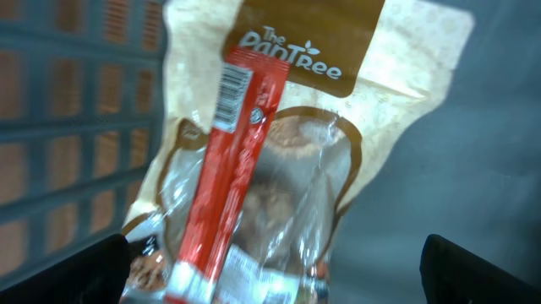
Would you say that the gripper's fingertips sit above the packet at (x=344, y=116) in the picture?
No.
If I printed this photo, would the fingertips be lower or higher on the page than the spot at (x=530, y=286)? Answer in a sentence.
The fingertips are higher in the photo.
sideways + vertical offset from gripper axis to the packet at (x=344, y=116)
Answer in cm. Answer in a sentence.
Move 3.8 centimeters to the right and 2.7 centimeters up.
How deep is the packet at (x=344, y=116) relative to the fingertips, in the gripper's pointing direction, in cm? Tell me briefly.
Roughly 6.4 centimeters ahead of the tips.
